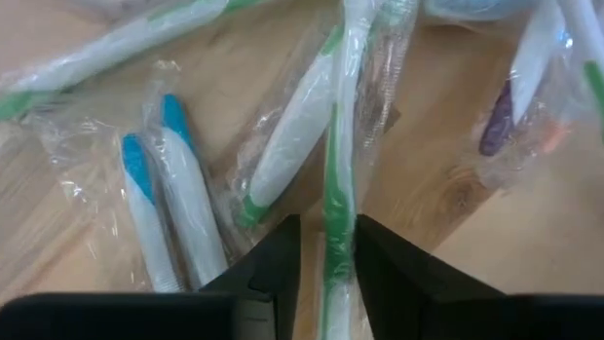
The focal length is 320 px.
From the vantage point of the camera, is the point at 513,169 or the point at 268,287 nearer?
the point at 268,287

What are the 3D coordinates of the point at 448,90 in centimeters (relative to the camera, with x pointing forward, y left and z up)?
(10.4, -4.8, 2.6)

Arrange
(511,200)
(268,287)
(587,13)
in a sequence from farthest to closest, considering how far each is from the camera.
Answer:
(511,200) → (587,13) → (268,287)

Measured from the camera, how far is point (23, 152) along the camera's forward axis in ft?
0.34

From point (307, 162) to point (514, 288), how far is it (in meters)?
0.09

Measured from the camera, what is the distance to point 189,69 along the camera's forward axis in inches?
3.98

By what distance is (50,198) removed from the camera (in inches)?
4.18

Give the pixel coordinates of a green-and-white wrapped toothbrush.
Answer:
(337,160)

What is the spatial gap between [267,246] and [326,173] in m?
0.03

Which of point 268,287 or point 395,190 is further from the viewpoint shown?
point 395,190

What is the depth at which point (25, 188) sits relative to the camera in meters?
0.11

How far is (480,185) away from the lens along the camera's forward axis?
0.363 feet

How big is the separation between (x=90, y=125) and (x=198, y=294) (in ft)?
0.30

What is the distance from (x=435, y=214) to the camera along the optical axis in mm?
112

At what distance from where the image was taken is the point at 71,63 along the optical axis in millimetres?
98

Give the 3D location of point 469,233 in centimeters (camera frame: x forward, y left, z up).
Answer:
(11.5, -6.1, -2.3)

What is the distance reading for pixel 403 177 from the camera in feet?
0.35

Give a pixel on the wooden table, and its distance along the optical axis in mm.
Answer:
(77, 218), 107 mm

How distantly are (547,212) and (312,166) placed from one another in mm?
89
